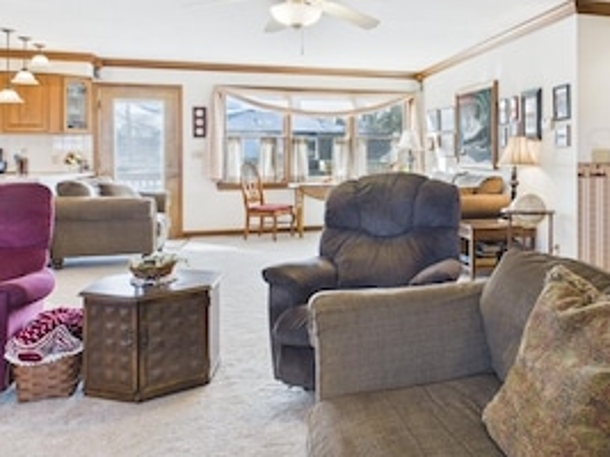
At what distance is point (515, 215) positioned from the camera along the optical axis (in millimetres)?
5091

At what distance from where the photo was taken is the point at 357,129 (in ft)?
30.8

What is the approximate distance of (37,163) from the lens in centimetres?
877

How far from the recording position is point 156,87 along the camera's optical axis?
8.97 m

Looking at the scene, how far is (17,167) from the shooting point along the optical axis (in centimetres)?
863

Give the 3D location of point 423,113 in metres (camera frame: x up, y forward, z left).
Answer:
(1.72, 9.10, -1.79)

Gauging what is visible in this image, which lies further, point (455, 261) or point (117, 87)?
point (117, 87)

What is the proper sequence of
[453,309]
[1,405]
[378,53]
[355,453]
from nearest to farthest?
1. [355,453]
2. [453,309]
3. [1,405]
4. [378,53]

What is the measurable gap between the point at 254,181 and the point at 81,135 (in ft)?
6.99

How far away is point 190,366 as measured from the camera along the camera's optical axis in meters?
3.39

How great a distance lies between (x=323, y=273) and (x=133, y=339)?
89 cm

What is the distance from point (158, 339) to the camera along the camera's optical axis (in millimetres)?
3299

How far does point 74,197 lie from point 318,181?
320 centimetres

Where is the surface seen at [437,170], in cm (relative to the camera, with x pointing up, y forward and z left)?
(77, 812, -177)

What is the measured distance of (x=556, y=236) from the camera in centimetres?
506

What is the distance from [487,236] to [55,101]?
582 cm

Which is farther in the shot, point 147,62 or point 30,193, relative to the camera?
point 147,62

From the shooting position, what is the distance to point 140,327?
3.25 m

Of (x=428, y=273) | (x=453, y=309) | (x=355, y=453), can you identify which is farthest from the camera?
(x=428, y=273)

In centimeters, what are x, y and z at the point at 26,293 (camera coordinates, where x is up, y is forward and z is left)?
(-26, 342, 121)

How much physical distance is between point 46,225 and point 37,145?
5411 millimetres

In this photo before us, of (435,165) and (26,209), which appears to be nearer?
(26,209)

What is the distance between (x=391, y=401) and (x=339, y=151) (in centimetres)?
775
